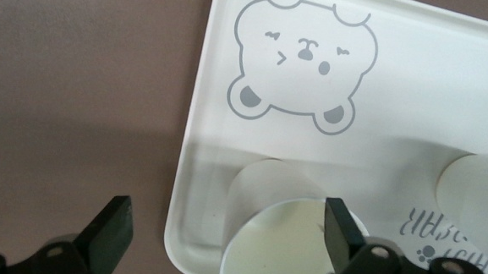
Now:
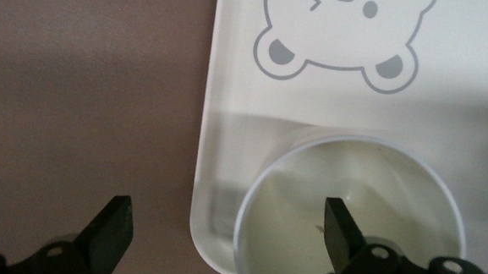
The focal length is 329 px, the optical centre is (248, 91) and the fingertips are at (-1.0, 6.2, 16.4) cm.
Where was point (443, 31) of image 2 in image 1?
[376, 90]
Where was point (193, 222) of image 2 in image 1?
[167, 233]
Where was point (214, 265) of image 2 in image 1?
[181, 267]
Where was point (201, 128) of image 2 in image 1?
[181, 153]
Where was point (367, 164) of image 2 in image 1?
[310, 190]
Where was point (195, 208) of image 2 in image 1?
[170, 222]
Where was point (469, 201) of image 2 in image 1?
[379, 216]
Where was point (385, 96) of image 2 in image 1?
[328, 137]
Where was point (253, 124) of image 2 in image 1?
[222, 155]
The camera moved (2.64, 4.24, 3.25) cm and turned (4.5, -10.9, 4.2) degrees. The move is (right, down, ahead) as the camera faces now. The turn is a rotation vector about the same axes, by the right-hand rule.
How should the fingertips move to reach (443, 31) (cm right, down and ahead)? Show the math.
Same point in image 1: (376, 90)
Lens distortion: small
Corrected for the turn = (376, 90) rotated by (-4.5, 10.9, -4.2) degrees = (456, 104)
Parallax in y = 104 - 31 = 73 px
Pixels from centre = 104 - 91 = 13 px
Depth = (focal length × move down - pixels from centre × move ahead) / parallax = (329 × 4.24 - 13 × 3.25) / 73 = (1394.96 - 42.25) / 73 = 1352.71 / 73 = 18.5 cm
Right of the camera = (x - centre x) × depth / focal length = (443 - 248) × 18.5 / 329 = 11.0 cm
Down from the camera = (y - centre y) × depth / focal length = (31 - 91) × 18.5 / 329 = -3.4 cm
From the fingertips = (right, down, depth) - fingertips = (11.0, -3.4, 18.5) - (-1.0, 6.2, 16.4) = (12.0, -9.6, 2.1) cm
Between the fingers? no
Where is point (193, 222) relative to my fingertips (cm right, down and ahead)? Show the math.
Same point in image 1: (167, 233)
Lens distortion: small
Corrected for the turn = (167, 233) rotated by (-4.5, 10.9, -4.2) degrees = (241, 264)
Parallax in x = 241 - 193 = 48 px
Pixels from centre = 241 - 248 = -7 px
Depth = (focal length × move right - pixels from centre × move ahead) / parallax = (329 × 2.64 - (-7) × 3.25) / 48 = (868.56 - (-22.75)) / 48 = 891.31 / 48 = 18.6 cm
Right of the camera = (x - centre x) × depth / focal length = (193 - 248) × 18.6 / 329 = -3.1 cm
Down from the camera = (y - centre y) × depth / focal length = (222 - 91) × 18.6 / 329 = 7.4 cm
From the fingertips = (right, down, depth) - fingertips = (-3.1, 7.4, 18.6) - (-1.0, 6.2, 16.4) = (-2.1, 1.2, 2.2) cm
Between the fingers? no
